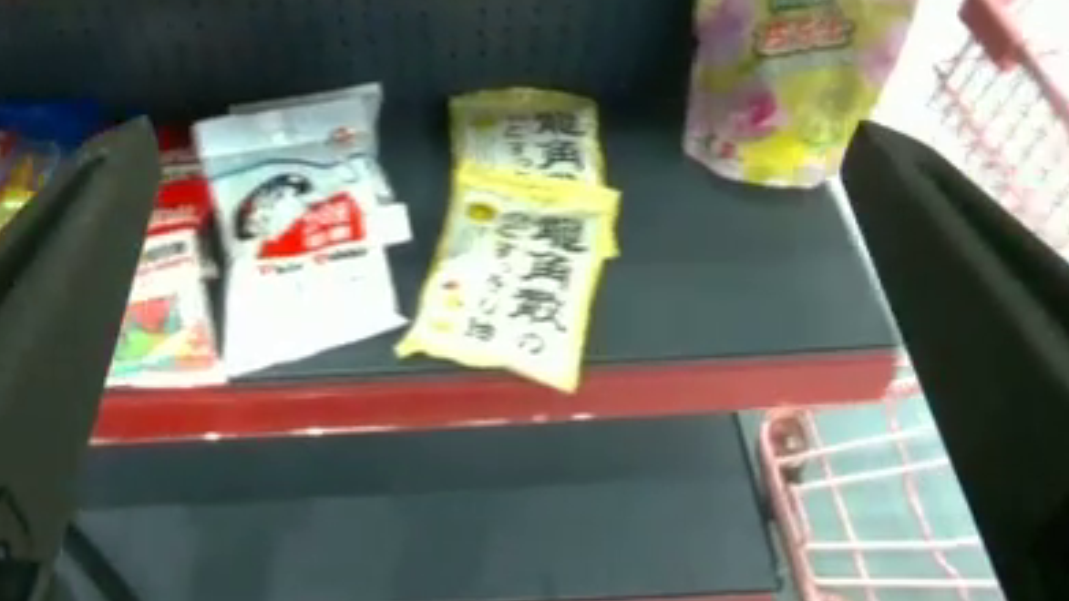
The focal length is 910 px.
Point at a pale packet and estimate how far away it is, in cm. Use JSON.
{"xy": [794, 58], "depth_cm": 73.0}
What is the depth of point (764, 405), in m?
0.702
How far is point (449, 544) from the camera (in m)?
0.976
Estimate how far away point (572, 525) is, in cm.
98.7
